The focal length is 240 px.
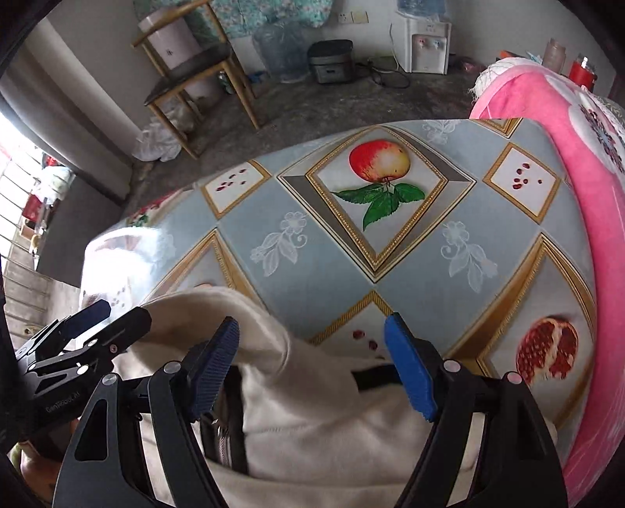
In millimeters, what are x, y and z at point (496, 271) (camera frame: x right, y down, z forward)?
(143, 10, 146)

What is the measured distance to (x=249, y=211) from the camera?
0.736ft

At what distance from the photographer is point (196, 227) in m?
0.235

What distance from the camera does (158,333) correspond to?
0.490 feet

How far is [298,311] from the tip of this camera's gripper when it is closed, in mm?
54

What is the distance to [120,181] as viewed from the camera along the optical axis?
101.3 centimetres

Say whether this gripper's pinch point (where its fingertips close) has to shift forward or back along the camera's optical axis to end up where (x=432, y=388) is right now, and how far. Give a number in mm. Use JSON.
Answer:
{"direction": "back", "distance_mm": 65}

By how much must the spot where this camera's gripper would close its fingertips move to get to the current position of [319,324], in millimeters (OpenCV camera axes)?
(5, 13, 46)

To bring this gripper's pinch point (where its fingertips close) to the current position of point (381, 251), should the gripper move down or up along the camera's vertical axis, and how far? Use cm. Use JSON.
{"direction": "up", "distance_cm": 4.2}

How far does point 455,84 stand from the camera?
87.9 centimetres

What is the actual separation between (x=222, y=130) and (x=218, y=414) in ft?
4.152

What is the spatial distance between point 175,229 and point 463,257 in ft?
0.944

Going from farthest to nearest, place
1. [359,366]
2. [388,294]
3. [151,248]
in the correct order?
[151,248]
[388,294]
[359,366]

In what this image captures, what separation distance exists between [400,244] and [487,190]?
101mm

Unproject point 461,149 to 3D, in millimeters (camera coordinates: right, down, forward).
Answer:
(151, -110, 190)

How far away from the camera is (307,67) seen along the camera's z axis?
103.2 centimetres

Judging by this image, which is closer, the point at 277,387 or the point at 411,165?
the point at 277,387

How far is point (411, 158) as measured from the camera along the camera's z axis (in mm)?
203

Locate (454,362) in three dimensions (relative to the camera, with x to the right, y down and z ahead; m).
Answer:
(0.052, 0.038, 0.070)

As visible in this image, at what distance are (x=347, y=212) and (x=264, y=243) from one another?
76 millimetres

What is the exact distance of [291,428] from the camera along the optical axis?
143mm

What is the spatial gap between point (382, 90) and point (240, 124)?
2.393 feet

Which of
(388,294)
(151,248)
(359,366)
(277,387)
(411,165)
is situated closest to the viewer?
(277,387)

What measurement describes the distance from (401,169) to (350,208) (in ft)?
0.212

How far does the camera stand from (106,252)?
278 mm

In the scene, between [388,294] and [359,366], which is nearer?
[359,366]

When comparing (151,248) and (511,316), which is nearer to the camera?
(511,316)
